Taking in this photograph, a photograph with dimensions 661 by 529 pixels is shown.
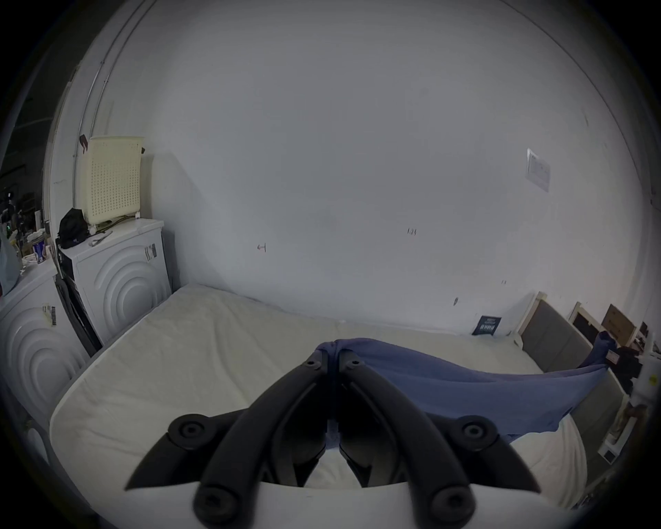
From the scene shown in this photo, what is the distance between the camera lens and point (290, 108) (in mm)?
641

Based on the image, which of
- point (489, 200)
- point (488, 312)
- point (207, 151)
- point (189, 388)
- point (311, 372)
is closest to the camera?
point (311, 372)

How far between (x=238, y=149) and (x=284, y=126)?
0.241 metres

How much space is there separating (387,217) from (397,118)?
41.6 centimetres

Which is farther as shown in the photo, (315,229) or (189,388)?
(315,229)

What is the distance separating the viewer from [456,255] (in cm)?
77.1

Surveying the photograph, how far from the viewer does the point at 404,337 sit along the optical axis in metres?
0.824

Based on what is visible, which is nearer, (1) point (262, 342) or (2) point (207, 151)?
(1) point (262, 342)

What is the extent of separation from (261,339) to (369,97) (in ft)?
3.426

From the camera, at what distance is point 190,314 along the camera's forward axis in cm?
69.1

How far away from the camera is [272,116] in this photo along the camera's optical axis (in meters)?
0.660

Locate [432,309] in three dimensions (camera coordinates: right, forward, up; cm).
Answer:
(50.4, 87.8, -22.0)

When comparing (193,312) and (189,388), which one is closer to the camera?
(189,388)

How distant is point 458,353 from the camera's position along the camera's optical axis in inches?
28.55

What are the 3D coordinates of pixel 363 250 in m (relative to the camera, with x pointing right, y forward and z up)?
(0.139, 0.822, 0.063)

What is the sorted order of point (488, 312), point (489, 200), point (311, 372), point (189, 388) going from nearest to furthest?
point (311, 372)
point (189, 388)
point (489, 200)
point (488, 312)

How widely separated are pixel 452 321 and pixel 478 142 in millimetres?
889

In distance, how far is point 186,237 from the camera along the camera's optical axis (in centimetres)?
92.7

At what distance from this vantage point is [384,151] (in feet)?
2.197

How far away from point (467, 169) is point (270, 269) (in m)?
1.004

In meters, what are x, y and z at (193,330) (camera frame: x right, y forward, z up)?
(-0.536, 0.620, -0.254)

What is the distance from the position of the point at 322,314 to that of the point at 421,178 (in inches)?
29.63

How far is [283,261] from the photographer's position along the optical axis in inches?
35.07
